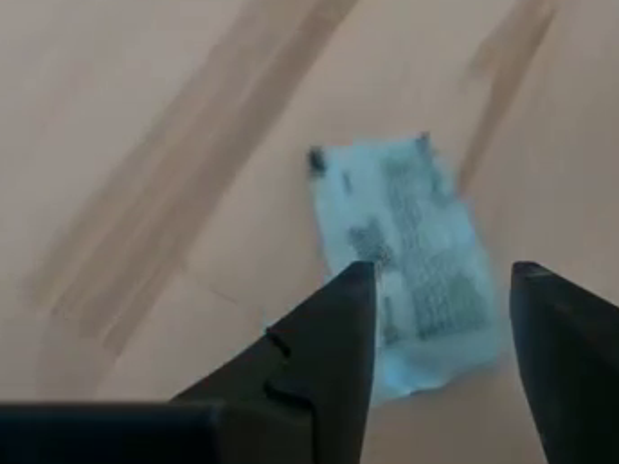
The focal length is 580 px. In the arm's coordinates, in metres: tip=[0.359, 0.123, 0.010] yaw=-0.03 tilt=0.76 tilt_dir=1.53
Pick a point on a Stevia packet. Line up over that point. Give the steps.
Stevia packet: pixel (403, 258)
Going straight down, the gripper lands at: (435, 298)
Gap right in the image ≈ -0.006 m
Gap up in the image ≈ 0.009 m
Image right, in the arm's axes = (cos(yaw), sin(yaw)) = (cos(-0.03), sin(-0.03)) = (1.000, -0.030)
Image up, in the arm's axes = (-sin(yaw), cos(yaw)) = (0.030, 1.000)
Move = gap right × image right + gap up × image up = -0.006 × (1.000, -0.030) + 0.009 × (0.030, 1.000) = (-0.006, 0.009) m
New position = tip + move = (0.359, 0.123) + (-0.006, 0.009) = (0.353, 0.132) m
Distance to move = √((-0.006)² + 0.009²) = 0.011 m
Lined up to begin with (within 0.02 m)? 0.011 < 0.02, so yes
